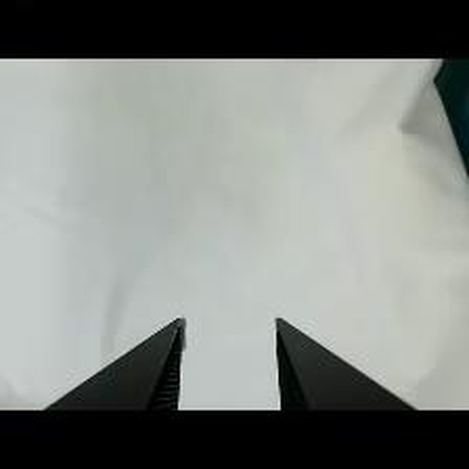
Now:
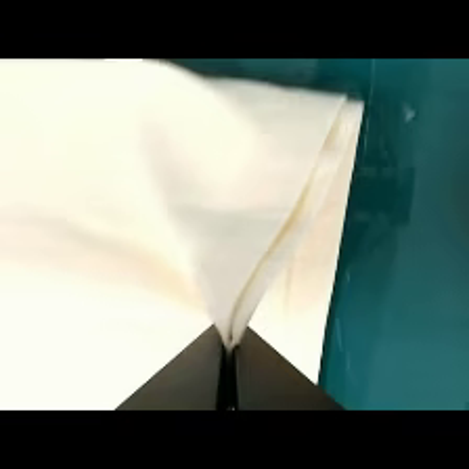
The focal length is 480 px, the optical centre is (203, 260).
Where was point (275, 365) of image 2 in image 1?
on the gripper
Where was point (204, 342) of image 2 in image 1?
on the gripper
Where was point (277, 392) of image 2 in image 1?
on the gripper
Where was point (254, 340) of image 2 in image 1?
on the gripper
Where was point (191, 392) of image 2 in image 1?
on the gripper
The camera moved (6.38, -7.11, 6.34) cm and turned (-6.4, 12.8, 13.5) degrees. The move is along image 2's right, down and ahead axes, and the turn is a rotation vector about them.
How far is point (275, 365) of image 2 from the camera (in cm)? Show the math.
Same point in image 1: it moves with the camera, so can't triangulate
Depth by eye ≈ 12.8 cm
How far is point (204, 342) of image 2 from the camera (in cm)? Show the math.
Same point in image 1: it moves with the camera, so can't triangulate
Depth by eye ≈ 14.3 cm
